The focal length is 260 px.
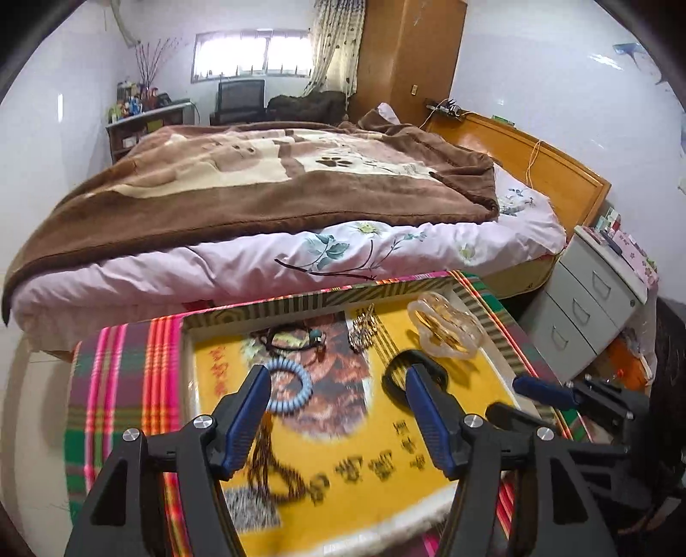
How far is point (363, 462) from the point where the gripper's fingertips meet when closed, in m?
0.110

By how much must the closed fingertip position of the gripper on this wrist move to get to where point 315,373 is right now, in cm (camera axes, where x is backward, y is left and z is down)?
(-10.6, 2.2, 3.3)

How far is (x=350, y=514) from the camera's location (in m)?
0.150

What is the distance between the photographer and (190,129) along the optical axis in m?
1.135

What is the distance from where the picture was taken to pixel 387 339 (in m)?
0.276

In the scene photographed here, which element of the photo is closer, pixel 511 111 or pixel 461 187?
pixel 461 187

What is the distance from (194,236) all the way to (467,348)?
476mm

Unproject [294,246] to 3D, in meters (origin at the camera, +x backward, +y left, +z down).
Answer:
(-0.465, 0.081, -0.096)

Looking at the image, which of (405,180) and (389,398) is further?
(405,180)

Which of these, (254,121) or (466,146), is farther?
(254,121)

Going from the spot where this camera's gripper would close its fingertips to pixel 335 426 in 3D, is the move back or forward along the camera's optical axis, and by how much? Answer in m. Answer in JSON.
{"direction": "forward", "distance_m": 0.072}

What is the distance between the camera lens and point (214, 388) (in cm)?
20.9

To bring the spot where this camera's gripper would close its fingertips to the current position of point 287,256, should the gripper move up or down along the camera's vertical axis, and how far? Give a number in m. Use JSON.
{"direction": "up", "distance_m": 0.111}

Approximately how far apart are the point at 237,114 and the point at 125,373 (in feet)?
8.012

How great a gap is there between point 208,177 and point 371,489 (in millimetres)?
794

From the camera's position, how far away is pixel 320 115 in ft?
5.931

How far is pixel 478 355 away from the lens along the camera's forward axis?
0.277 m

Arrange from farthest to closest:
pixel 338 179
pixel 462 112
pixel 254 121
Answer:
pixel 254 121 → pixel 462 112 → pixel 338 179

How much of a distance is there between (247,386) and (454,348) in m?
0.227

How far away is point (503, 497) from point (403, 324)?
0.225 meters

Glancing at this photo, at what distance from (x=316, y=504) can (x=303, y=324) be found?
0.584 ft

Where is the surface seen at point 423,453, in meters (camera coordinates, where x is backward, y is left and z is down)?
(-0.191, -0.072, 0.132)

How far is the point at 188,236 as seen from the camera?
1.407ft

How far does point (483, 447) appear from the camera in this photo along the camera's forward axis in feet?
0.211

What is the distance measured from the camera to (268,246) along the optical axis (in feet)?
1.477

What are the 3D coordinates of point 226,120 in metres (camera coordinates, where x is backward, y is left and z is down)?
(-1.775, 1.006, -1.588)

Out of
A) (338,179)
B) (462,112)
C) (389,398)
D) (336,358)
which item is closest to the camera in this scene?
(389,398)
